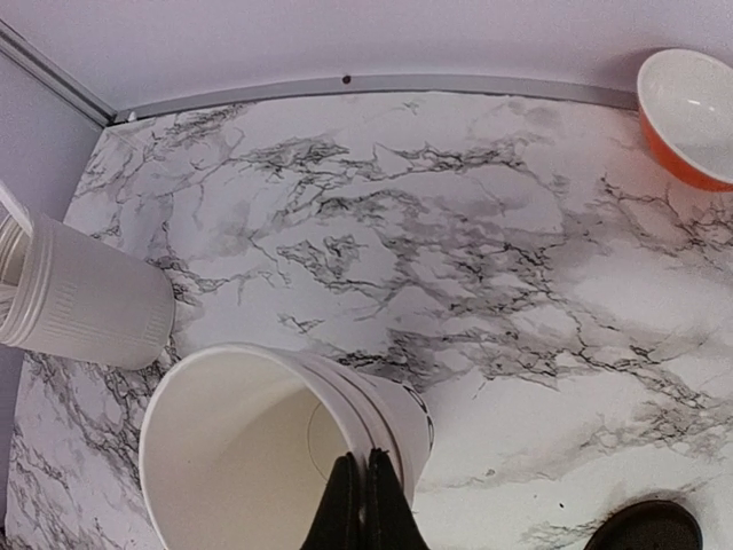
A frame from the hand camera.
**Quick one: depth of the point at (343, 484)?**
7.7 cm

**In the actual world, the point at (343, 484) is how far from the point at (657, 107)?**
30.8 cm

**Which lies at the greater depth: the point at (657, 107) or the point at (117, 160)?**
The point at (117, 160)

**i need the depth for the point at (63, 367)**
37.5 cm

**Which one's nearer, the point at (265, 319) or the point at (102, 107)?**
The point at (265, 319)

